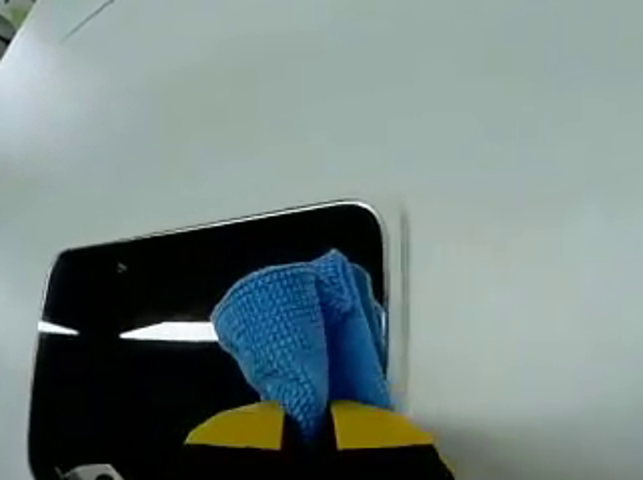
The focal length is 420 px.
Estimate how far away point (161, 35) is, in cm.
31.2
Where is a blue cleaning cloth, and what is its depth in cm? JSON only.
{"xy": [299, 327], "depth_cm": 10.2}
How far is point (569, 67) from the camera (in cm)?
13.2
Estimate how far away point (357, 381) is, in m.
0.104
